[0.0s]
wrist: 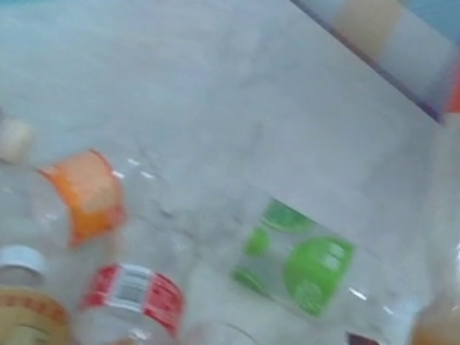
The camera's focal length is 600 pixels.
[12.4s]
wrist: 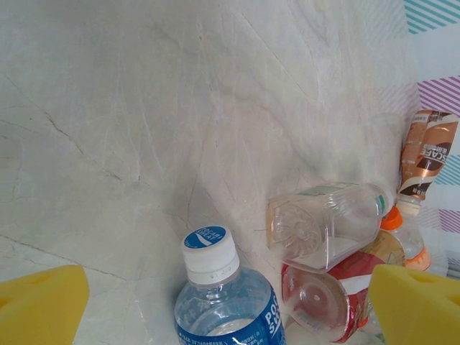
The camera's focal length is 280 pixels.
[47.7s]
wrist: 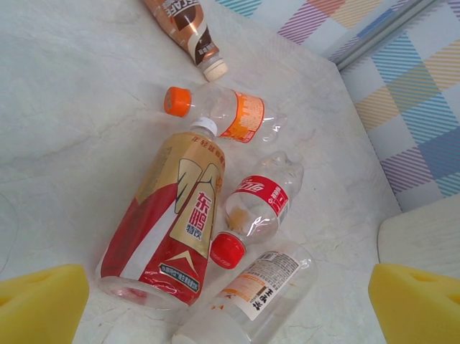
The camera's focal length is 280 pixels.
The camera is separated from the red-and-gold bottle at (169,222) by 19.7 centimeters.
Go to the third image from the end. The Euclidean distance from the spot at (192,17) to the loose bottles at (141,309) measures 45.9 centimeters.
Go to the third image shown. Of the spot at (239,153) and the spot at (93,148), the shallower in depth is the spot at (93,148).
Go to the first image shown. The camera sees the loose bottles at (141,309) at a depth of 35.0 centimeters.
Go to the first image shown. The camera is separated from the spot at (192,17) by 72.7 centimeters.
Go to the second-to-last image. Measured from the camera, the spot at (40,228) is 13.4 centimeters away.
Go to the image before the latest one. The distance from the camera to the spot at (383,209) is 29.1 centimeters.
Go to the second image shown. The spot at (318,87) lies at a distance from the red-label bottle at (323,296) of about 19.6 centimeters.
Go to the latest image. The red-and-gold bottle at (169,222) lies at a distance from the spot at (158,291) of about 4.5 centimeters.
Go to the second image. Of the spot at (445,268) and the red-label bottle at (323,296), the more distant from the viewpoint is the spot at (445,268).
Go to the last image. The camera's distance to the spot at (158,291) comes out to 17.8 centimeters.
